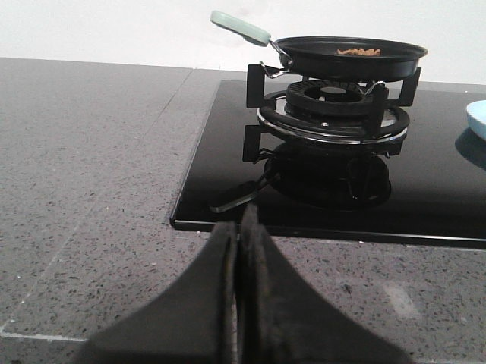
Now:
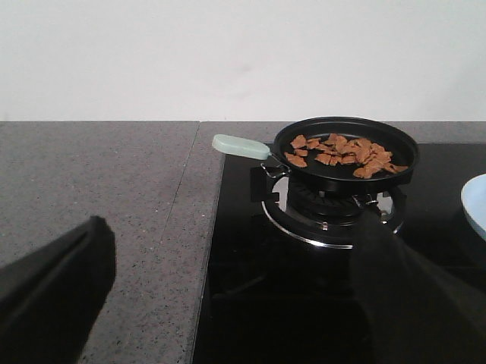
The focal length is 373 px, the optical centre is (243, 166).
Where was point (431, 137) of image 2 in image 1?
[428, 89]
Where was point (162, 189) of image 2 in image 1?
[150, 104]
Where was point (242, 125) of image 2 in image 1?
[236, 73]
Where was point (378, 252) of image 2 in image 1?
on the gripper
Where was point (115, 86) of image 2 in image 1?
[107, 24]
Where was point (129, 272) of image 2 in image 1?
[110, 151]
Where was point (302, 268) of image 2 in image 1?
[301, 154]
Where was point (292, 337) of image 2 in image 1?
[291, 196]
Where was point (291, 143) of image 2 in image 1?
hidden
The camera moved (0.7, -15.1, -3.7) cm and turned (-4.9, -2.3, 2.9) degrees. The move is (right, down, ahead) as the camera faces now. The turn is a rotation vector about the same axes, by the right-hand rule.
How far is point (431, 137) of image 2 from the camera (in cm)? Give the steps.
In image 1: (428, 89)
Lens distortion: small
With the camera's turn undone = (428, 89) rotated by (4.9, 2.3, -2.9) degrees = (446, 43)
Parallax in y = 43 - 137 = -94 px
Pixels from centre = 43 - 166 = -123 px
Depth = (focal length * move down - pixels from centre * move ahead) / parallax = (373 * (-15.1) - (-123) * (-3.7)) / (-94) = (-5632.3 - 455.1) / (-94) = -6087.4 / (-94) = 64.8 cm
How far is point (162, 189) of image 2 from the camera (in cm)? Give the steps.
In image 1: (150, 104)
Lens distortion: small
With the camera's turn undone = (150, 104) rotated by (4.9, 2.3, -2.9) degrees = (160, 76)
Parallax in y = 76 - 189 = -113 px
Pixels from centre = 76 - 166 = -90 px
Depth = (focal length * move down - pixels from centre * move ahead) / parallax = (373 * (-15.1) - (-90) * (-3.7)) / (-113) = (-5632.3 - 333) / (-113) = -5965.3 / (-113) = 52.8 cm
